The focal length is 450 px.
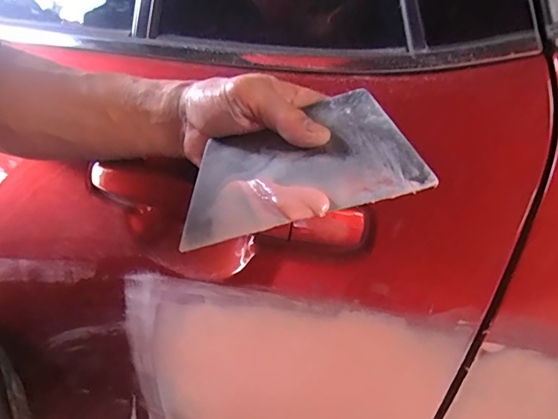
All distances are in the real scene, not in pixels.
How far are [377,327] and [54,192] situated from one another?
0.32m

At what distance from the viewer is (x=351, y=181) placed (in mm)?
249

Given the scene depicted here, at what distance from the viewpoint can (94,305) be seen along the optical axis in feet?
1.39

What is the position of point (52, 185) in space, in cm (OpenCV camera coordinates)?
(-21.2, -2.3, 41.9)

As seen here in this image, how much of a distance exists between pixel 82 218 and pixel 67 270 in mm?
57

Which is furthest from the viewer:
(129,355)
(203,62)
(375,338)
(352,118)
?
(129,355)

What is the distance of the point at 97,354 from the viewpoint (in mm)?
448

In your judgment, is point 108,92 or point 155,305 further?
point 155,305

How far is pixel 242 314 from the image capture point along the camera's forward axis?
1.210 feet

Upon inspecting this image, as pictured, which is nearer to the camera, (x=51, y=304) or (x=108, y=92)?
(x=108, y=92)

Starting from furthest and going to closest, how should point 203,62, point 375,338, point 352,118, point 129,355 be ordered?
point 129,355 > point 203,62 > point 375,338 > point 352,118

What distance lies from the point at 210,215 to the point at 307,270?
0.11 metres

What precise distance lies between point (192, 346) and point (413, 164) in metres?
0.26

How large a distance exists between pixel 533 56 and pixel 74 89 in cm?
32.9

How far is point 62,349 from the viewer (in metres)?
0.47

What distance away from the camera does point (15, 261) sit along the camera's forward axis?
453 millimetres

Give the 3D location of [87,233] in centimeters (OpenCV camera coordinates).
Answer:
(-17.6, 2.2, 41.1)

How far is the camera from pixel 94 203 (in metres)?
0.40

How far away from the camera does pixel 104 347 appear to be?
0.44 meters

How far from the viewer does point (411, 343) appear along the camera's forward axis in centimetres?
32.1

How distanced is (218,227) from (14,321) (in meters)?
0.36

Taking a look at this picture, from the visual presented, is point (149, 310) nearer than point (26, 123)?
No

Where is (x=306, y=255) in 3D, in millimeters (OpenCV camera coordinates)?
(21, 36, 346)
